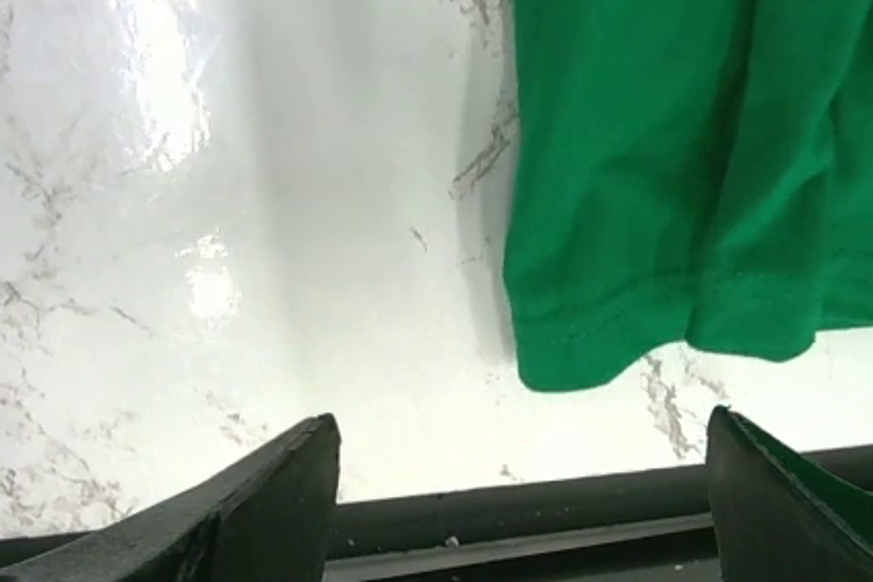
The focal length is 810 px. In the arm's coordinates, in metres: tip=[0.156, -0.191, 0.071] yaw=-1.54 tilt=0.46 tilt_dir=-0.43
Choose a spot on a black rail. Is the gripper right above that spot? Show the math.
Black rail: pixel (537, 519)
Where the gripper would land: (466, 297)
Error right in the image ≈ 0.019 m
Error up in the image ≈ -0.078 m
Image right, in the arm's axes = (cos(yaw), sin(yaw)) = (cos(-1.54), sin(-1.54)) = (0.031, -1.000)
Image up, in the arm's axes = (-sin(yaw), cos(yaw)) = (1.000, 0.031)
Move = error right · image right + error up · image up = 0.019 · (0.031, -1.000) + (-0.078) · (1.000, 0.031) = (-0.077, -0.021) m
Target = tip + move = (0.156, -0.191) + (-0.077, -0.021) = (0.079, -0.212) m
Distance to move = √((-0.077)² + (-0.021)²) = 0.080 m
Lined up (within 0.02 m)? 0.080 ≥ 0.02, so no
